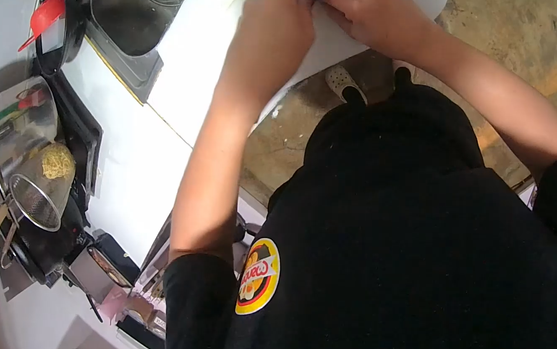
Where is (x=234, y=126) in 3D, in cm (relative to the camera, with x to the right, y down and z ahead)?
(-3.7, -3.9, 21.1)

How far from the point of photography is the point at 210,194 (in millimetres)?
243

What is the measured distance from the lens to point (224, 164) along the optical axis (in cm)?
23.0

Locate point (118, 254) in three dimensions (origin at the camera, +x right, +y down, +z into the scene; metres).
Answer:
(-0.532, 0.251, 0.700)

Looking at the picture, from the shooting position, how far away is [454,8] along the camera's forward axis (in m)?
0.746

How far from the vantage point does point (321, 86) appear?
1156mm

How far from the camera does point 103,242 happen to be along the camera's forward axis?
678 mm

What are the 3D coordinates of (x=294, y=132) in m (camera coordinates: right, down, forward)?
(0.080, -0.215, 1.314)

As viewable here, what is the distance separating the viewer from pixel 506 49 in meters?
0.728

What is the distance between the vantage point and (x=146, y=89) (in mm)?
376

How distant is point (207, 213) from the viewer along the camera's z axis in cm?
24.8

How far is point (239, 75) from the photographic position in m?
0.195
